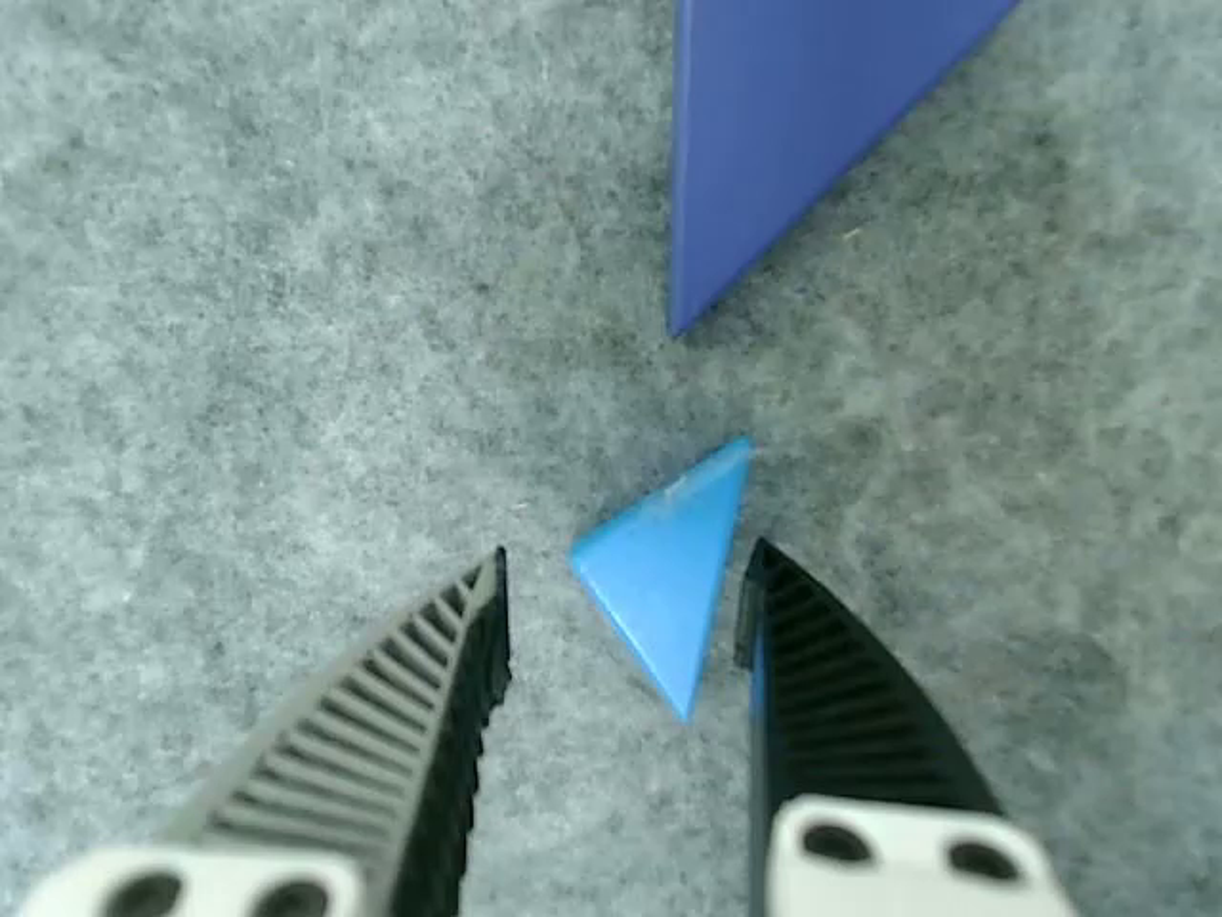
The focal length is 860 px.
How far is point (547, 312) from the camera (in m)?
0.137
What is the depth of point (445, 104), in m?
0.131
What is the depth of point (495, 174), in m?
0.133
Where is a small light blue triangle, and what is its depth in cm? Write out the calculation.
Position in the image: (669, 575)
Opposite edges: (576, 545), (722, 580)
Apparent size = sqrt((722 - 576)^2 + (580 - 545)^2) = 150 px
Physical size: about 2.4 cm
Distance = focal length * physical size / apparent size = 860 * 2.4 / 150 = 13.8 cm
